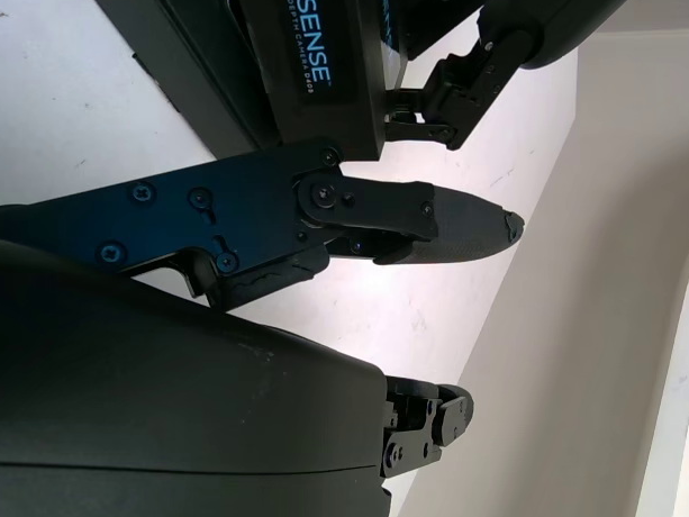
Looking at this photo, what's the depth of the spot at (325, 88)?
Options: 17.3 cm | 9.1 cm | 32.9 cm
17.3 cm
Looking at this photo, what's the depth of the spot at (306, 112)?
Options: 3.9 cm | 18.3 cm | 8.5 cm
18.3 cm
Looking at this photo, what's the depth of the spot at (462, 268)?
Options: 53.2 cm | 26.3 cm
53.2 cm
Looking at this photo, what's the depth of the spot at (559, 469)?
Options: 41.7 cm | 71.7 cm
71.7 cm
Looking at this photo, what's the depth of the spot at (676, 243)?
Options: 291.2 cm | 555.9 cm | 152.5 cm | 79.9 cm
79.9 cm
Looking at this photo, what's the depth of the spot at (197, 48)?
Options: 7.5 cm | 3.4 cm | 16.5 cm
16.5 cm
